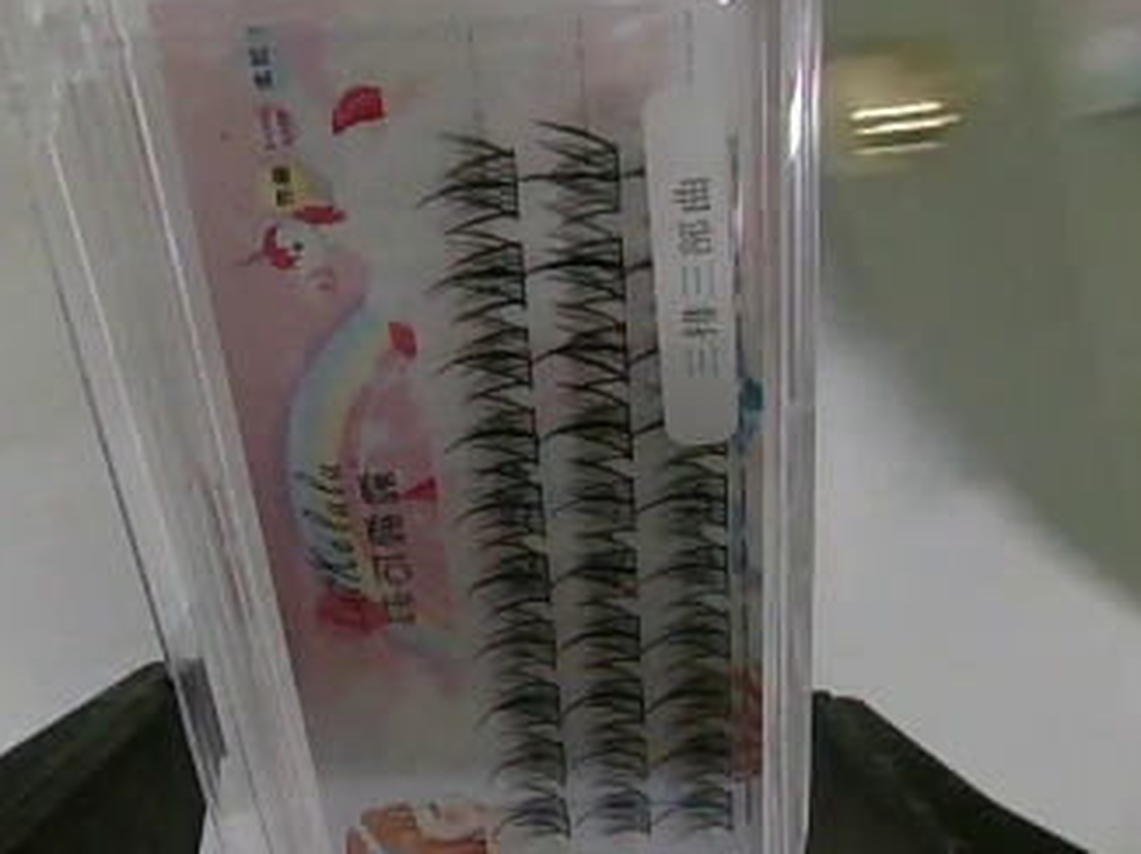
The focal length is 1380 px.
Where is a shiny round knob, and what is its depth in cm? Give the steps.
Position in the image: (887, 99)
Endpoints: (885, 51), (899, 169)
Span in pixels = √((899 - 885)² + (169 - 51)²) = 119 px
Actual span ≈ 2.0 cm
Distance from the camera = focal length · actual span / span in pixels = 1380 · 2.0 / 119 = 23.2 cm
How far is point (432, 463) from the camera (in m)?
0.128
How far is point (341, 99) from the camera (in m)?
0.111
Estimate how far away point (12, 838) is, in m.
0.096
